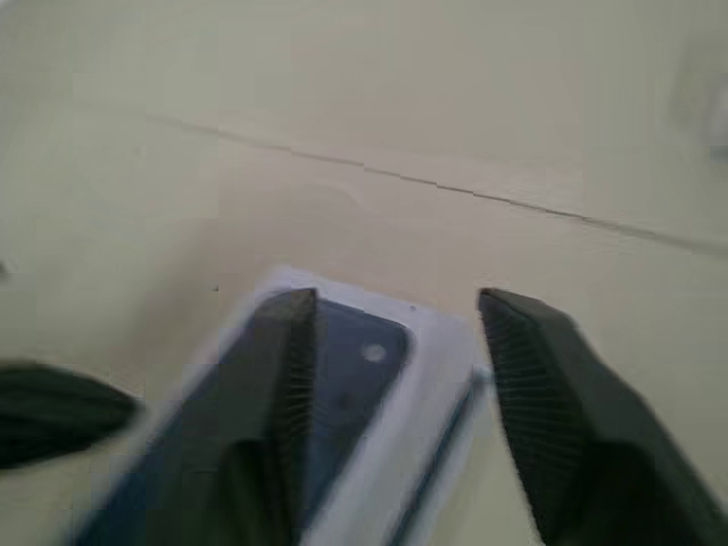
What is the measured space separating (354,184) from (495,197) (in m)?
0.085

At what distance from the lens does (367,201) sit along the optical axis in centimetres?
26.5

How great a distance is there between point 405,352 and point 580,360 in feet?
0.311

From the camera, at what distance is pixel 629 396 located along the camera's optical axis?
63 millimetres

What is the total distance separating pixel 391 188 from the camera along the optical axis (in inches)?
10.56

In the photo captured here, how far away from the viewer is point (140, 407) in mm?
162

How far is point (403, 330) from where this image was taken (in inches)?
6.57

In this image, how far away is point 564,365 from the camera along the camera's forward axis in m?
0.066

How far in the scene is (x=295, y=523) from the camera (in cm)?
7.0

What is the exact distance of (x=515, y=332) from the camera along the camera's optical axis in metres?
0.080

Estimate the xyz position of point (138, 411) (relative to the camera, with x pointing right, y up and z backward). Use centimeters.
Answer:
(-7.9, -5.0, -16.0)

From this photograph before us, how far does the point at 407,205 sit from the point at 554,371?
197 millimetres

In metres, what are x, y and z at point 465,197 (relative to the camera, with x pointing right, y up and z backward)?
(0.060, 0.042, -0.250)

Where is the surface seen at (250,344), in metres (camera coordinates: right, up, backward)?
(-0.017, -0.011, -0.071)

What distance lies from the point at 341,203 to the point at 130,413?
16.2cm

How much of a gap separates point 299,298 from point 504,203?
0.183m

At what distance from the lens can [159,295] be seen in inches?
10.10
